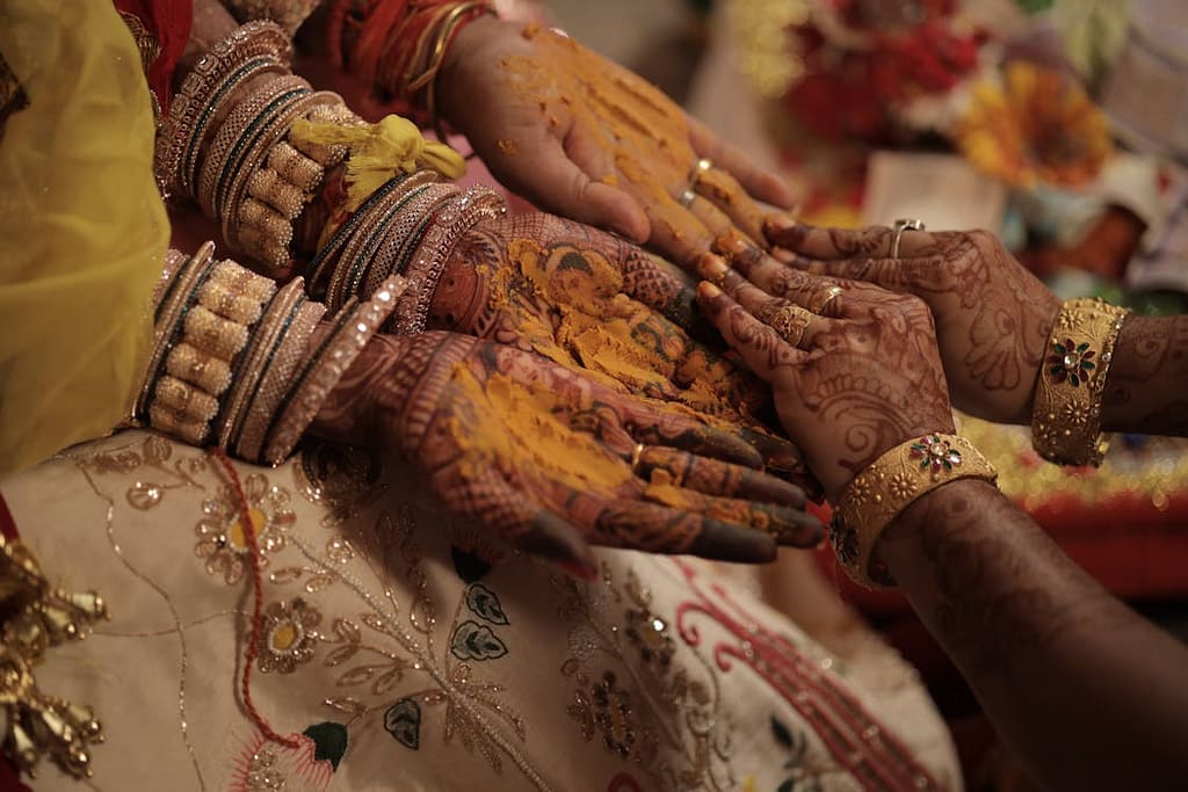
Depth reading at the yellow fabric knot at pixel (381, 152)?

22.3 in

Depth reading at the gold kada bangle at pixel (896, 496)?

20.8 in

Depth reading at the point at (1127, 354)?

22.9 in

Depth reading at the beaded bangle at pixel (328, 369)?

20.0 in

